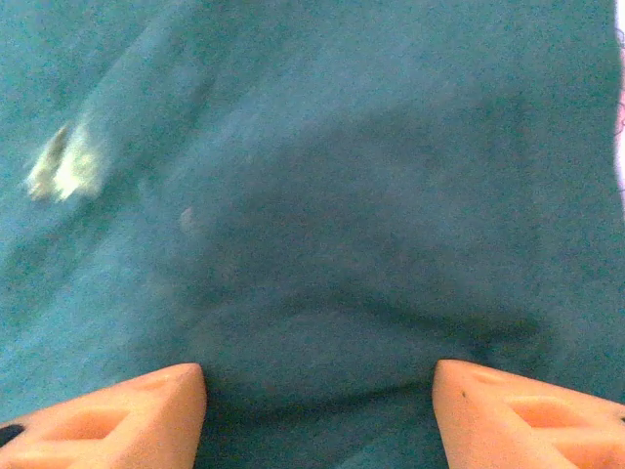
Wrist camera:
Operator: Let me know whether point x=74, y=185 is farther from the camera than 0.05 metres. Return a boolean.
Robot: True
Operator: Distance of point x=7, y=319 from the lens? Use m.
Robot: Approximately 0.106 metres.
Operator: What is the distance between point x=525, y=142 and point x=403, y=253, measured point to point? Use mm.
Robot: Approximately 41 millimetres.
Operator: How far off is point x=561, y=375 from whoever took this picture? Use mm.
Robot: Approximately 90 millimetres.
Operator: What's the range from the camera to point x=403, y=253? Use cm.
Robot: Approximately 9.2 centimetres.
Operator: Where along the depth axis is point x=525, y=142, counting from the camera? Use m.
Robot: Approximately 0.093 metres.
